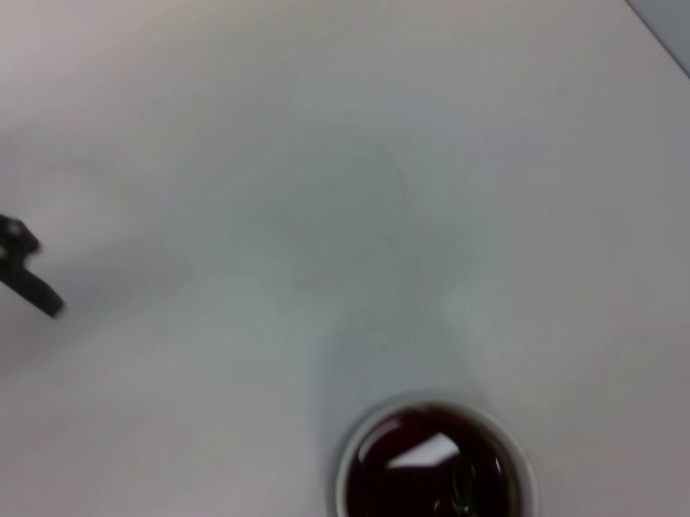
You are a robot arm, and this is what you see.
| the spot at pixel column 548, row 233 depth (from camera) | 38.0 cm. |
| depth order the spot at pixel column 376, row 93 vs the spot at pixel column 85, row 413 - farther | The spot at pixel column 376, row 93. |
| the spot at pixel column 274, row 376 to the spot at pixel column 223, row 379 straight line | 2.8 cm. |
